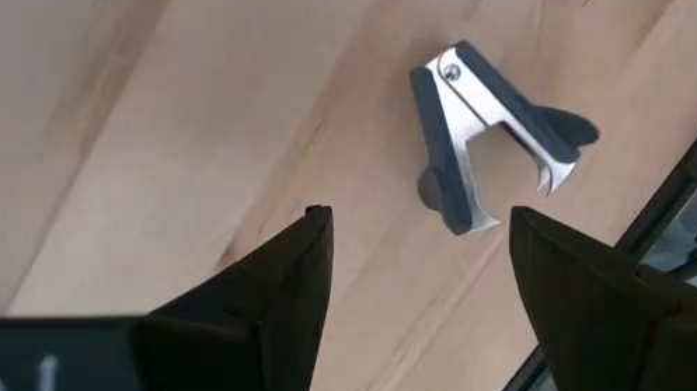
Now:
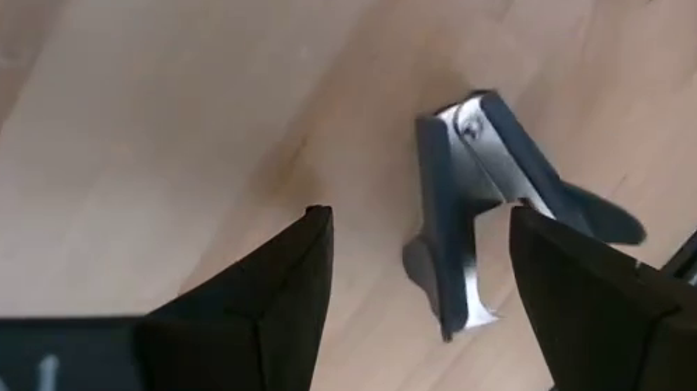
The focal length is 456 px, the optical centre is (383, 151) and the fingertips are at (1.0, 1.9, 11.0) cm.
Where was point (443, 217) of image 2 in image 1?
[442, 146]
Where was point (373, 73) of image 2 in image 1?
[375, 58]
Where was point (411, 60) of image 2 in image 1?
[401, 50]
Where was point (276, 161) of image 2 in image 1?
[306, 129]
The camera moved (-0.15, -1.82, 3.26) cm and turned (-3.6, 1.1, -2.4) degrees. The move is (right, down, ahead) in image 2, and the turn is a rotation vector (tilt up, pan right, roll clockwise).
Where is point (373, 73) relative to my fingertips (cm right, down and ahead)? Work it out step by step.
Same point in image 1: (375, 58)
Lens distortion: small
Without the rotation = (375, 58) rotated by (3.6, -1.1, 2.4) degrees = (371, 27)
Disparity in y = 27 − 73 = -46 px
Pixels from centre = 27 − 151 = -124 px
Depth = (focal length × move down − pixels from centre × move ahead) / disparity = (456 × (-1.82) − (-124) × 3.26) / (-46) = (-829.92 − (-404.24)) / (-46) = -425.68 / (-46) = 9.3 cm
Right of the camera = (x − centre x) × depth / focal length = (373 − 383) × 9.3 / 456 = -0.2 cm
Down from the camera = (y − centre y) × depth / focal length = (73 − 151) × 9.3 / 456 = -1.6 cm
Offset = (right, down, depth) − fingertips = (-0.2, -1.6, 9.3) − (1.0, 1.9, 11.0) = (-1.2, -3.5, -1.7) cm
Between the fingers? no
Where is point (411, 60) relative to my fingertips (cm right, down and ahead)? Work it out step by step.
Same point in image 1: (401, 50)
Lens distortion: small
Without the rotation = (401, 50) rotated by (3.6, -1.1, 2.4) degrees = (397, 20)
Disparity in y = 20 − 60 = -40 px
Pixels from centre = 20 − 151 = -131 px
Depth = (focal length × move down − pixels from centre × move ahead) / disparity = (456 × (-1.82) − (-131) × 3.26) / (-40) = (-829.92 − (-427.06)) / (-40) = -402.86 / (-40) = 10.1 cm
Right of the camera = (x − centre x) × depth / focal length = (411 − 383) × 10.1 / 456 = 0.6 cm
Down from the camera = (y − centre y) × depth / focal length = (60 − 151) × 10.1 / 456 = -2.0 cm
Offset = (right, down, depth) − fingertips = (0.6, -2.0, 10.1) − (1.0, 1.9, 11.0) = (-0.4, -3.9, -0.9) cm
Between the fingers? no
